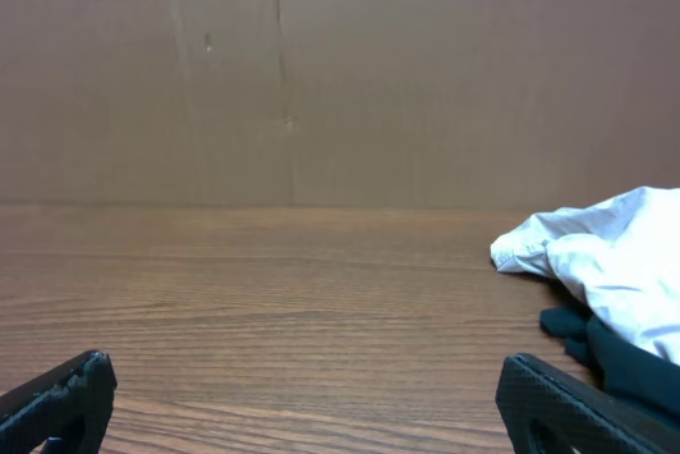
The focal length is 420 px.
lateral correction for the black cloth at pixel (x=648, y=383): Right: 20.8 cm
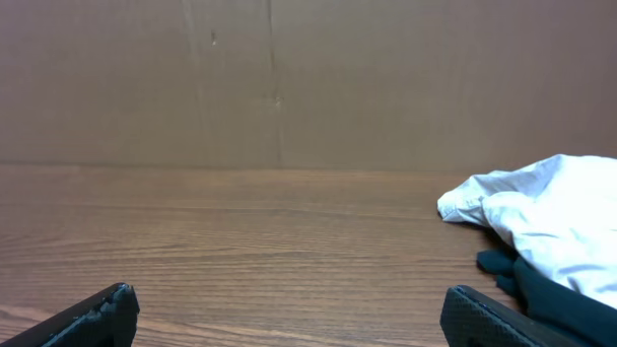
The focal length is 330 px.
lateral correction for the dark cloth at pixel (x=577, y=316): Right: 21.0 cm
